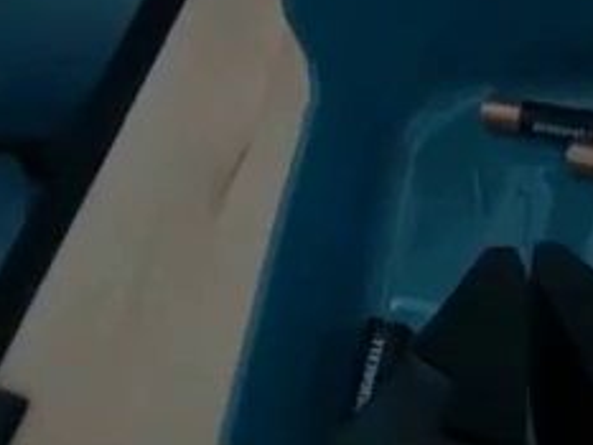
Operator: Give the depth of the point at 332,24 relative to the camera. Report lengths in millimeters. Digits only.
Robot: 228
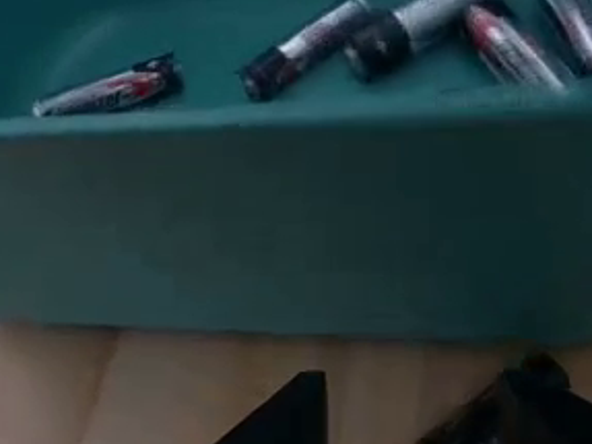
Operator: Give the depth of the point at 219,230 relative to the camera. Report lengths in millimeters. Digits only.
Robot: 100
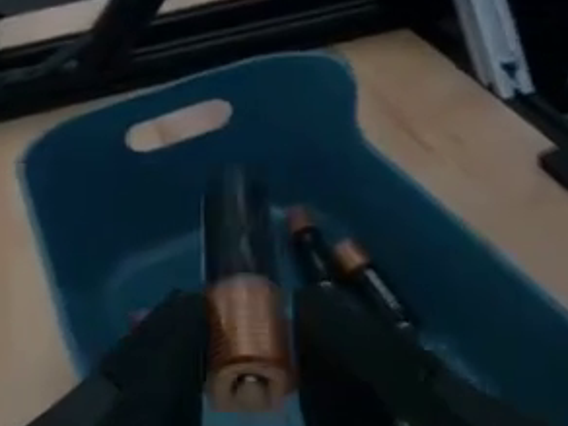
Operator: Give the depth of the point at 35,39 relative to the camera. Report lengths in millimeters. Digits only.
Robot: 483
